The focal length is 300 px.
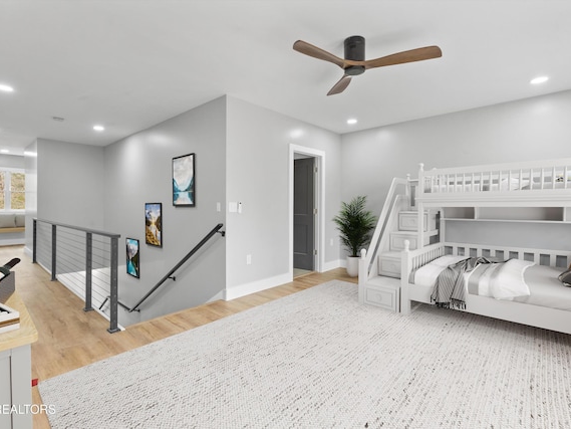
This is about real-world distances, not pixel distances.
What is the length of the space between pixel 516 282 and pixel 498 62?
6.89 feet

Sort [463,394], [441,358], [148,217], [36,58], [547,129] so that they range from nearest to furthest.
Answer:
[463,394] → [441,358] → [36,58] → [547,129] → [148,217]

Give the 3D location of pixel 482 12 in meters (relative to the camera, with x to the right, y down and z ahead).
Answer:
(1.43, -1.46, 2.14)

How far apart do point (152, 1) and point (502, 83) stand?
3622 mm

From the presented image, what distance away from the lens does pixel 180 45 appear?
257 cm

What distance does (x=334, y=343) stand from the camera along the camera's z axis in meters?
2.56

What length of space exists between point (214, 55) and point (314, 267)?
370 cm

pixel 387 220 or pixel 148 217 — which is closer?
pixel 387 220

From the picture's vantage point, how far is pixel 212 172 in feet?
12.8

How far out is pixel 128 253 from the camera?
579 cm

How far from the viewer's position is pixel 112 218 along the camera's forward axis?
642 centimetres

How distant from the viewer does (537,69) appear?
9.93 ft

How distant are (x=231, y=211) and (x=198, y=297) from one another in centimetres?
137

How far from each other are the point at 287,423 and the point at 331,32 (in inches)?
108

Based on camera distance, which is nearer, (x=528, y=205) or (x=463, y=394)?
(x=463, y=394)

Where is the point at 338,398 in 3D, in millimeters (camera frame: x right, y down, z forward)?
(335, 1159, 1867)

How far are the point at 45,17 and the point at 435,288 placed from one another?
4.01 meters

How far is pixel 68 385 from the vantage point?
1.97 m

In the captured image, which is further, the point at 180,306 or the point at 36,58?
the point at 180,306

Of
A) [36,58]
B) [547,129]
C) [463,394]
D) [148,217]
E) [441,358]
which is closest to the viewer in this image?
[463,394]

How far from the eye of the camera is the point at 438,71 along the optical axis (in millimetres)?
3064

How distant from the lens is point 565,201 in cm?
280

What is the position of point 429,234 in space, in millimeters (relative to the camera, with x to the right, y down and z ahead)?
(1928, 270, 3976)
